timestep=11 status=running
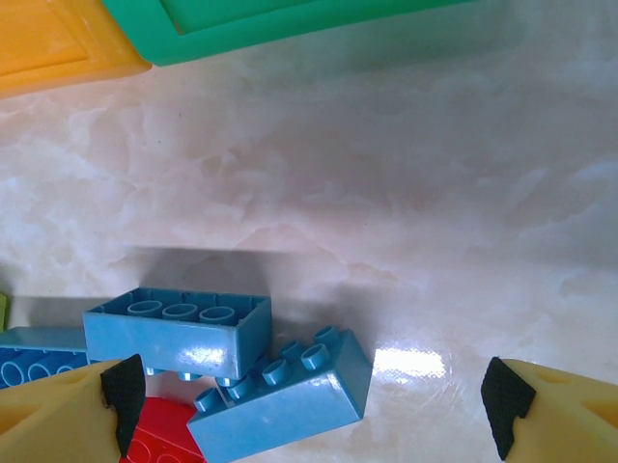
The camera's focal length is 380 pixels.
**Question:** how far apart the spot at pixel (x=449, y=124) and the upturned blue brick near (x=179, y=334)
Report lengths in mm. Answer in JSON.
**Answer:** {"value_mm": 116}

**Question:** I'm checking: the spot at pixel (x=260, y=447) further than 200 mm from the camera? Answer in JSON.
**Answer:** {"value": false}

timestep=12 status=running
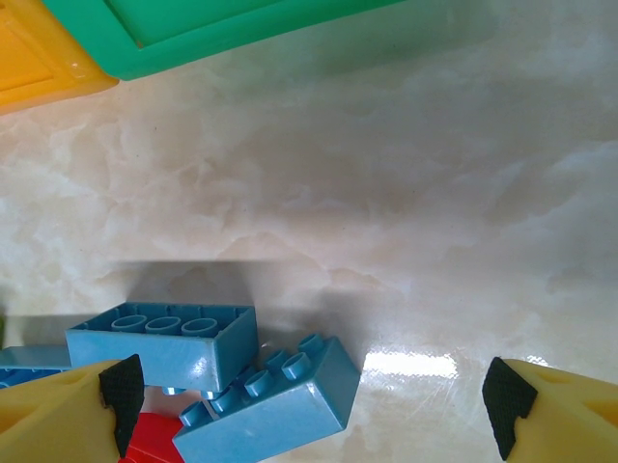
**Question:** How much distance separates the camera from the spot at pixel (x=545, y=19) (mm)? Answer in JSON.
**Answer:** {"value_mm": 110}

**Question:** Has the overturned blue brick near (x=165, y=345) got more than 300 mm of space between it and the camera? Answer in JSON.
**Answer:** {"value": false}

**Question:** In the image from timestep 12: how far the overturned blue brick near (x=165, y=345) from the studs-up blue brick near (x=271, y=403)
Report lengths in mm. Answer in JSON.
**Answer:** {"value_mm": 41}

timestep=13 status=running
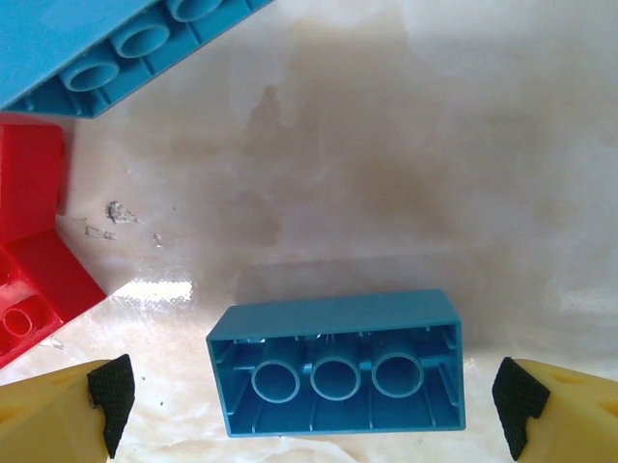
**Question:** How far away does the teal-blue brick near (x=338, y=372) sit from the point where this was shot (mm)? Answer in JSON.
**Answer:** {"value_mm": 104}

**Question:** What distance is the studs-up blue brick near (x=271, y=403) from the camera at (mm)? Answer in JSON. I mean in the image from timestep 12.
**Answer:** {"value_mm": 121}

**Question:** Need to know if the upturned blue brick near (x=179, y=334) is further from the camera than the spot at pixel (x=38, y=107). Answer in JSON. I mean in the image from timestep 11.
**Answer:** {"value": false}

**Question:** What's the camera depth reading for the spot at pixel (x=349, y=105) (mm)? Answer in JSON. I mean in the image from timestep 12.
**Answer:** {"value_mm": 129}

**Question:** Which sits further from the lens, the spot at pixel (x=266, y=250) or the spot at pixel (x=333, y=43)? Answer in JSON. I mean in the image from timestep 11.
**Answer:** {"value": "spot at pixel (x=266, y=250)"}

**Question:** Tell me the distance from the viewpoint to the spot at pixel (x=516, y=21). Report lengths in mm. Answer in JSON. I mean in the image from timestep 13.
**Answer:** {"value_mm": 93}

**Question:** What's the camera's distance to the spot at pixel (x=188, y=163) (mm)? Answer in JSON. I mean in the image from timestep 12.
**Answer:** {"value_mm": 149}

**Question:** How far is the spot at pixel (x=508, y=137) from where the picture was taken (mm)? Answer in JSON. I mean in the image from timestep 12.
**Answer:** {"value_mm": 117}

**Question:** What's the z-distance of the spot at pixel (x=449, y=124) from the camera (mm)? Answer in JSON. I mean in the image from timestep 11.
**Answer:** {"value_mm": 126}

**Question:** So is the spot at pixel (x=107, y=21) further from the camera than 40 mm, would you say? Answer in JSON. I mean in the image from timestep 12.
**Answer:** {"value": true}

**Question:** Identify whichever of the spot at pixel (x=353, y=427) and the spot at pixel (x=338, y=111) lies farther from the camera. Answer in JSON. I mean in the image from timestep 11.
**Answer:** {"value": "spot at pixel (x=353, y=427)"}

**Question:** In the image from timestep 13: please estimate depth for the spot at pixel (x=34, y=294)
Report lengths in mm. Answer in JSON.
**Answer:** {"value_mm": 108}

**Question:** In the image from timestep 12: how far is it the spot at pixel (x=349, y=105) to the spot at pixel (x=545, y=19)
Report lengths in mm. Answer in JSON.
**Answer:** {"value_mm": 61}

